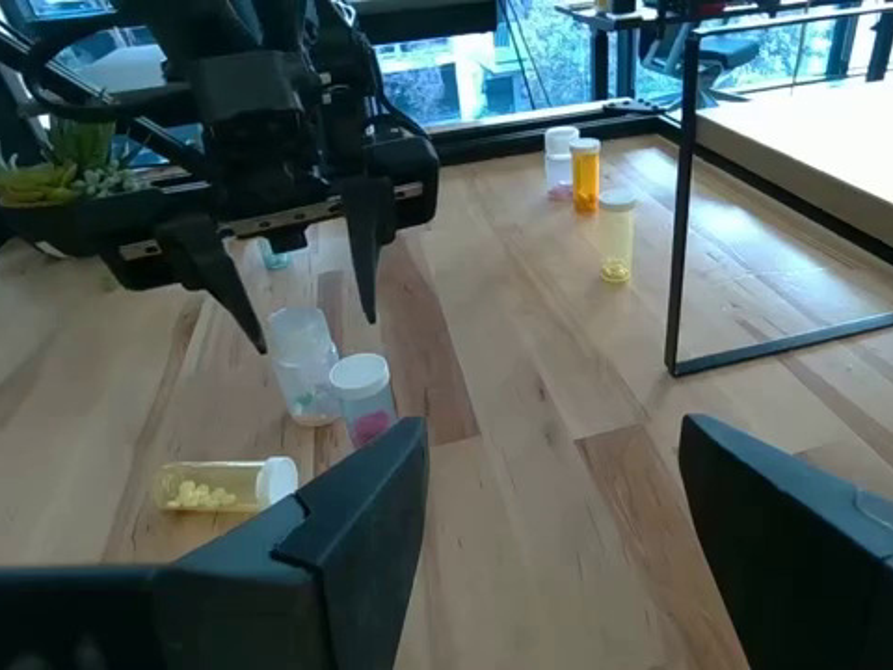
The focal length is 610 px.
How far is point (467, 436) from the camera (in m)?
0.319
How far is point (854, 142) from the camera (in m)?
0.223
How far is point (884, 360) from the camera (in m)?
0.344
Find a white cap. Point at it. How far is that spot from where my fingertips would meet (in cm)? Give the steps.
Where the fingertips would meet: at (565, 437), depth ≈ 10.9 cm
White cap: at (359, 375), depth ≈ 27.0 cm
Forward = object depth − fingertip depth = 27.0 − 10.9 = 16.1 cm
Right of the fingertips ≈ -7.6 cm
Down from the fingertips ≈ 0.0 cm
Distance = √(forward² + right² + down²) = √(16.1² + (-7.6)² + 0.0²) = 17.8 cm
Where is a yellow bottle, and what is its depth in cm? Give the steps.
Pixel: (583, 147)
Edge pixels: (585, 138), (585, 213)
Apparent size = 213 − 138 = 75 px
True size ≈ 6.6 cm
Depth = focal length × true size ÷ apparent size = 610 × 6.6 ÷ 75 = 53.7 cm
